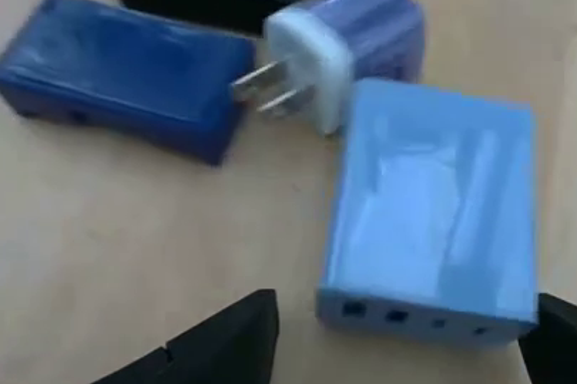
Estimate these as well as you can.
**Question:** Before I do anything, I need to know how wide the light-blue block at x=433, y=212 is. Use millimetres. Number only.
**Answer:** 41

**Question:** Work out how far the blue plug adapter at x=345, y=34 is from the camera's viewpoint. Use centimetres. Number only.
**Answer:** 11.1

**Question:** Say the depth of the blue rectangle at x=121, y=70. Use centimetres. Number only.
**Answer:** 11.8

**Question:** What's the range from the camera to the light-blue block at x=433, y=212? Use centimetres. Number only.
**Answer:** 9.4

